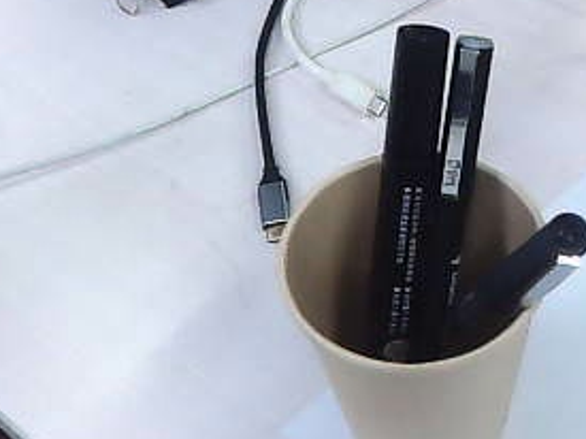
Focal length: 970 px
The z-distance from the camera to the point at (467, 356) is twenty-four centimetres.
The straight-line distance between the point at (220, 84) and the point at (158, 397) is sixteen centimetres.
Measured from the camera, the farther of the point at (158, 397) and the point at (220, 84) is the point at (220, 84).
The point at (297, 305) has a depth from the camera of twenty-six centimetres.
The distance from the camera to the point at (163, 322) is thirty-eight centimetres.
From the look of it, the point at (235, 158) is forty-three centimetres from the camera.
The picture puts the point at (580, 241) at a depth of twenty-two centimetres.
